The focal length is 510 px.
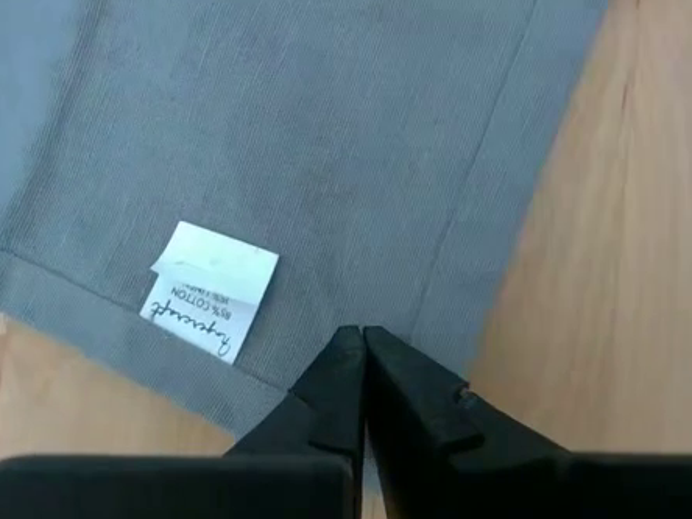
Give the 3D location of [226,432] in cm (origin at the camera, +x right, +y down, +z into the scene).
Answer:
(-2.8, 4.0, 11.4)

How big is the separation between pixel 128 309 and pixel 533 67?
111 millimetres

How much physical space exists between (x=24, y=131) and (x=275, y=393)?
0.293 feet

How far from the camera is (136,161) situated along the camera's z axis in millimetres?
121

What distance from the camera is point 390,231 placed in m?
0.118

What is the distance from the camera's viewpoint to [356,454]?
60 mm

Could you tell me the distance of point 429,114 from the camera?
0.395ft

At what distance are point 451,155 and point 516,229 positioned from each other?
2.3 centimetres

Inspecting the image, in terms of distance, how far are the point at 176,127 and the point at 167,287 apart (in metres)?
0.039

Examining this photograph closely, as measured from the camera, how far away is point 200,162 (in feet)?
0.397

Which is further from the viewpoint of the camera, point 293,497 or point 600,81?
point 600,81

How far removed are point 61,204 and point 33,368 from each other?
0.041 meters

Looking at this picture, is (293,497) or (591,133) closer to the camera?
(293,497)

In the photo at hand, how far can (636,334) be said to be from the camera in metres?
0.116

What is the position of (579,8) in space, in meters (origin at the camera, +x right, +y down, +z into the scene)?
(0.055, -0.059, 0.123)

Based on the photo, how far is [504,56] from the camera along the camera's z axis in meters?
0.121

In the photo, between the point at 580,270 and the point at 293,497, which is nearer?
the point at 293,497

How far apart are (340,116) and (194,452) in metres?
0.087

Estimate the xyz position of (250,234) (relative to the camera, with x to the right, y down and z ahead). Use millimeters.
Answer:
(-23, -6, 119)

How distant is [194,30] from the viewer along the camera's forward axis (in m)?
0.124

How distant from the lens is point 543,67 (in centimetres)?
12.1
